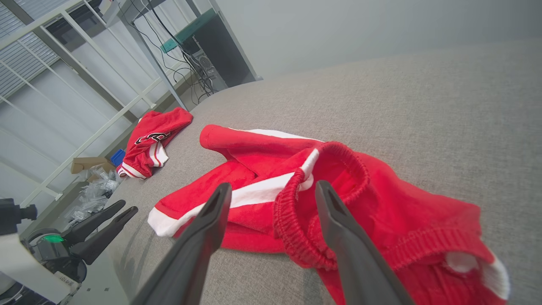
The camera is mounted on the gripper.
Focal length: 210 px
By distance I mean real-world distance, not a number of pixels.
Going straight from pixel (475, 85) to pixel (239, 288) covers 31.5 cm.
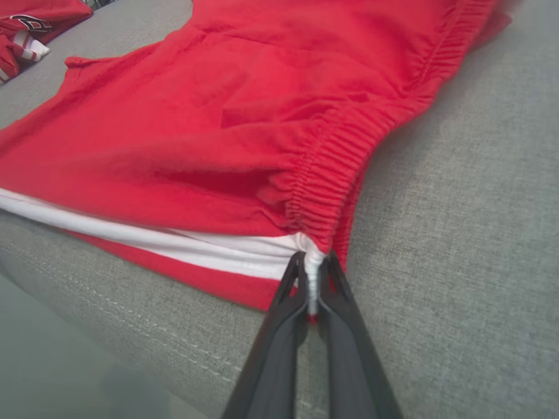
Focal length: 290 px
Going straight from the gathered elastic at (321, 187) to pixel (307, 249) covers 2.3 cm.
